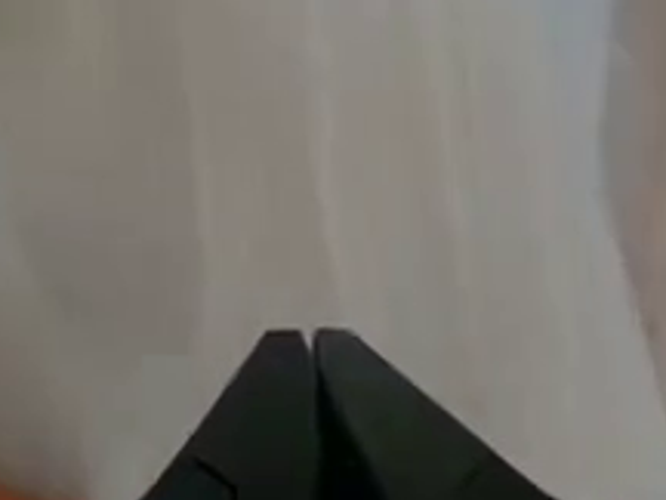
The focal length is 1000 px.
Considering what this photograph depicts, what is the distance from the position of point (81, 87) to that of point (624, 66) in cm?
21.5

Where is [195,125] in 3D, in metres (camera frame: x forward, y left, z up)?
(0.132, 0.019, 0.017)

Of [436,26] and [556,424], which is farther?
[556,424]

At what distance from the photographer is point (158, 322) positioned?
0.14m

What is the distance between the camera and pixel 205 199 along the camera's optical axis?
0.14m

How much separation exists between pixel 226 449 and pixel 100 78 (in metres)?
0.07

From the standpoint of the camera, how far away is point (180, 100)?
0.13 metres

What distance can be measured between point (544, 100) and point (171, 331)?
0.201ft

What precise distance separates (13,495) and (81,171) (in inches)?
2.13

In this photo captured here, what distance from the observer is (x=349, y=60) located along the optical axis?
0.13 metres

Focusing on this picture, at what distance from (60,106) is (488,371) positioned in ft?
0.25

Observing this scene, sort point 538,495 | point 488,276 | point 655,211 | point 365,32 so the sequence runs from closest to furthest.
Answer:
point 538,495 < point 365,32 < point 488,276 < point 655,211

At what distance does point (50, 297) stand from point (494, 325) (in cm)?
6.6

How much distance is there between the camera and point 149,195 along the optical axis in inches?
5.26

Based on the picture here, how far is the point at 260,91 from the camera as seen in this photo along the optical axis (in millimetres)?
132

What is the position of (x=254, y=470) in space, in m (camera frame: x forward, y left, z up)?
(0.073, 0.006, -0.016)

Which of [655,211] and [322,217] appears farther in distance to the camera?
[655,211]

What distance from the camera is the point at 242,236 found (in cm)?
14.0

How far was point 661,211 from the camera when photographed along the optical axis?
0.33m

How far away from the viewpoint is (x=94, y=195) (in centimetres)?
13.2

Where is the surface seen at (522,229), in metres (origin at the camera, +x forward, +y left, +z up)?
(0.149, -0.027, 0.003)

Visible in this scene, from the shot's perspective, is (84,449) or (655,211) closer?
(84,449)

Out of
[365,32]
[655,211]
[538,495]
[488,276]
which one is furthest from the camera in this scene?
[655,211]
